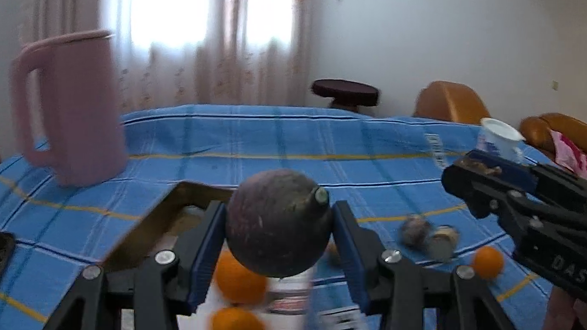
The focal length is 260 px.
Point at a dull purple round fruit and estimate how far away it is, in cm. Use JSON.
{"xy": [280, 217], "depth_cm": 9.7}
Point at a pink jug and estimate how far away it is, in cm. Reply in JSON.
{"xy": [78, 104], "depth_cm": 26.7}
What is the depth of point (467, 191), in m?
0.118
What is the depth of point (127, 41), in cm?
85.5
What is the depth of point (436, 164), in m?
0.425
